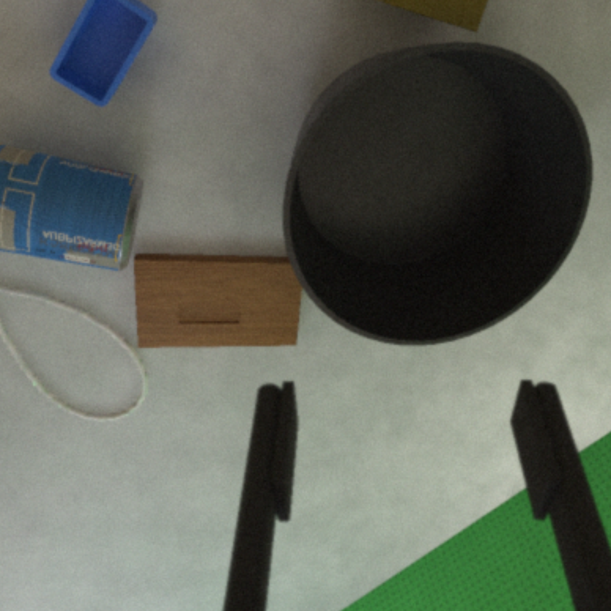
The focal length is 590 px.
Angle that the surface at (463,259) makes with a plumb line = 11°
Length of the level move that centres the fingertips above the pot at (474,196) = 13.7cm
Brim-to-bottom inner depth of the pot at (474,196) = 9.9cm
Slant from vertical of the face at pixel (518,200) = 10°
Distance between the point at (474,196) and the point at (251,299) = 22.1cm
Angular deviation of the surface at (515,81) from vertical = 10°
